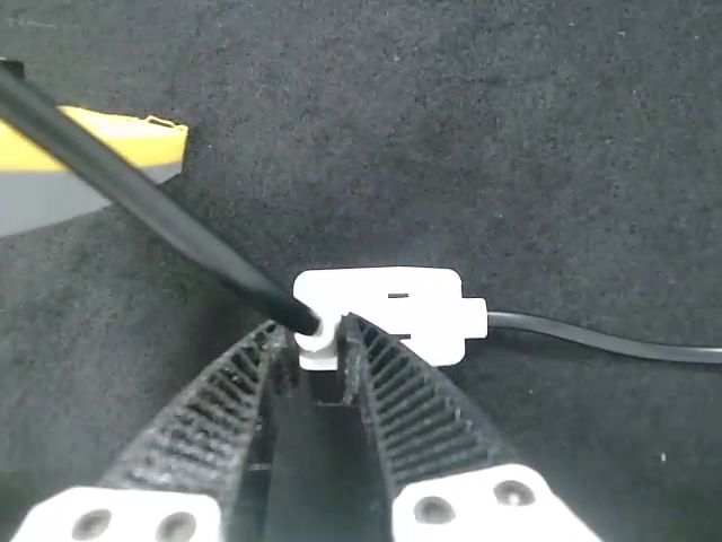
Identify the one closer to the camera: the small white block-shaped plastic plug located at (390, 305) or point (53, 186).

point (53, 186)

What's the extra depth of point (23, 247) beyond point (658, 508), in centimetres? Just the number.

4.6

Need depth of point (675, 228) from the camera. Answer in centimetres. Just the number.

16.1

